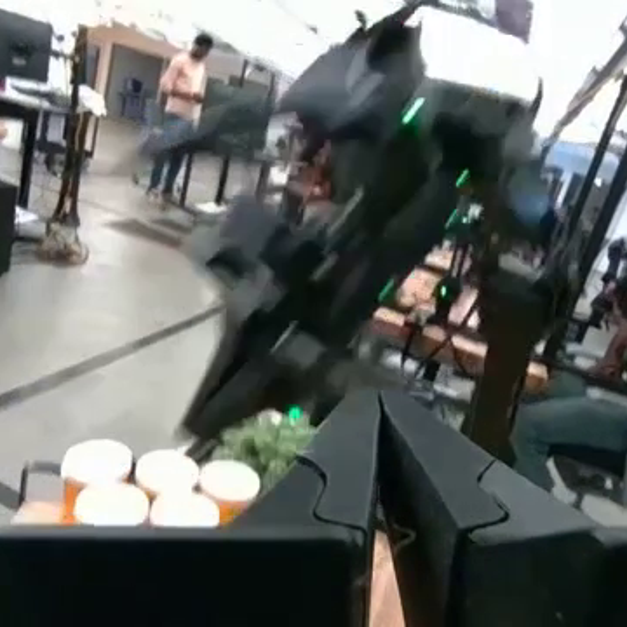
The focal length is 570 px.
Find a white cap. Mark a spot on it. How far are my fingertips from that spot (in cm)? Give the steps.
Where the fingertips would meet: at (386, 417), depth: about 11.0 cm
White cap: at (112, 504), depth: about 36.5 cm
Ahead = object depth - fingertip depth = 36.5 - 11.0 = 25.5 cm
Right of the fingertips: about -15.4 cm
Down from the fingertips: about 10.2 cm
Straight-line distance = sqrt(ahead^2 + right^2 + down^2) = sqrt(25.5^2 + (-15.4)^2 + 10.2^2) = 31.5 cm
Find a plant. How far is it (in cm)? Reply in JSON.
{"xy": [267, 441], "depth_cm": 64.2}
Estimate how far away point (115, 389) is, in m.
2.577
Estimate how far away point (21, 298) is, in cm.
320.3
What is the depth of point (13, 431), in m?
2.102
